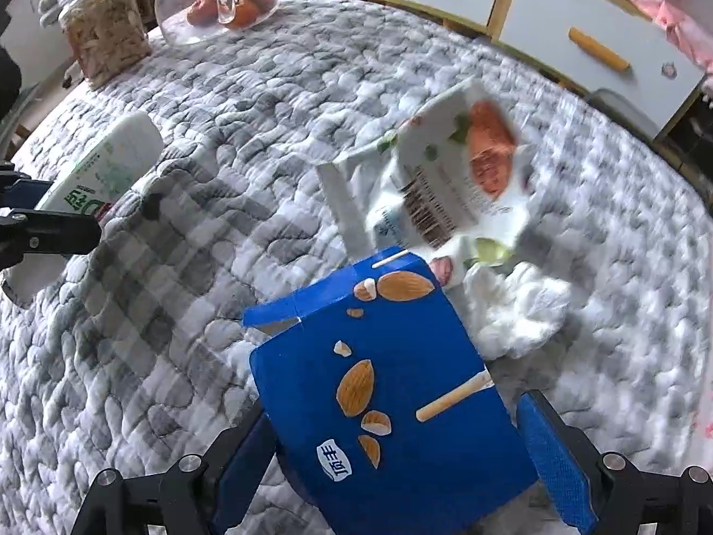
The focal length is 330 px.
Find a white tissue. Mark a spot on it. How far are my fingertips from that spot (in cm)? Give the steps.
Where the fingertips would meet: pixel (404, 397), depth ≈ 12.9 cm
White tissue: pixel (514, 312), depth ≈ 12.1 cm
Ahead = object depth − fingertip depth = 12.1 − 12.9 = -0.8 cm
Right of the fingertips ≈ 4.2 cm
Down from the fingertips ≈ -3.4 cm
Straight-line distance = √(ahead² + right² + down²) = √((-0.8)² + 4.2² + (-3.4)²) = 5.5 cm
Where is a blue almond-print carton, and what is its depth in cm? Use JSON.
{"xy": [377, 324], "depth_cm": 10.3}
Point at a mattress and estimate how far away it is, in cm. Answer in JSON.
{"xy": [123, 368], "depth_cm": 10.8}
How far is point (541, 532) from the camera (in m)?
0.10
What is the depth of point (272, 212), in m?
0.14
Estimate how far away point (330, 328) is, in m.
0.10
